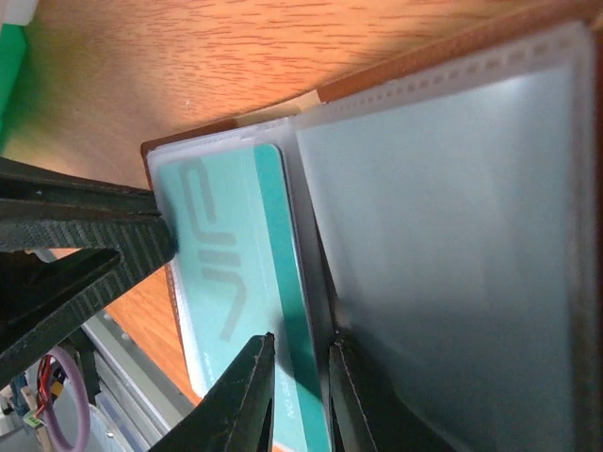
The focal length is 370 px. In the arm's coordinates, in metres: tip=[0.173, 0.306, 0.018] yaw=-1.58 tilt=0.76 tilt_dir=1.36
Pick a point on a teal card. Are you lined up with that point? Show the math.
Teal card: pixel (236, 266)
Where the gripper would land, going straight down: (301, 354)
Error right in the picture ≈ -0.022 m
Error up in the picture ≈ 0.019 m
Picture right, in the arm's axes = (cos(yaw), sin(yaw)) = (cos(-1.58), sin(-1.58)) = (-0.009, -1.000)
Picture up, in the arm's axes = (-sin(yaw), cos(yaw)) = (1.000, -0.009)
Move = error right × picture right + error up × picture up = -0.022 × (-0.009, -1.000) + 0.019 × (1.000, -0.009) = (0.019, 0.022) m
Target = tip + move = (0.173, 0.306) + (0.019, 0.022) = (0.192, 0.328) m
Distance to move = √(0.019² + 0.022²) = 0.029 m
Lined up (within 0.02 m)? 0.029 ≥ 0.02, so no
